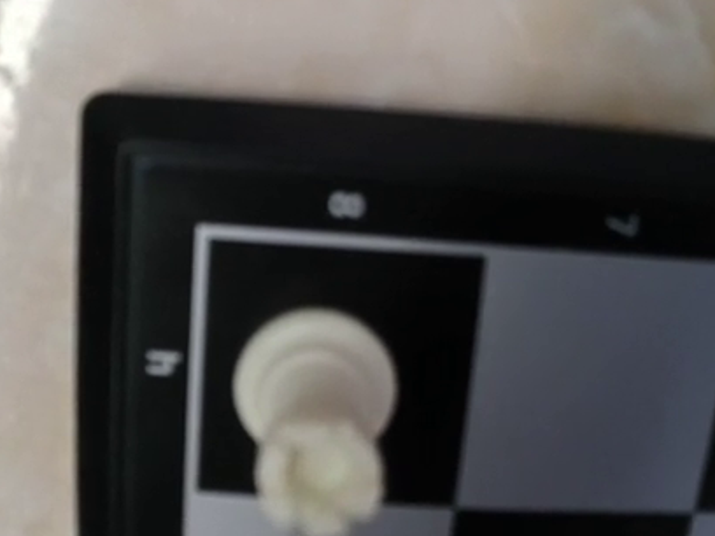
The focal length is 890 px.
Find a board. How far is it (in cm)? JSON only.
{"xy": [580, 380], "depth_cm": 10.3}
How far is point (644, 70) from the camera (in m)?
0.111
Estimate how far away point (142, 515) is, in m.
0.107
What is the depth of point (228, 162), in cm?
9.8
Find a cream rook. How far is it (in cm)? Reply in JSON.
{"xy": [316, 398], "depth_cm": 8.6}
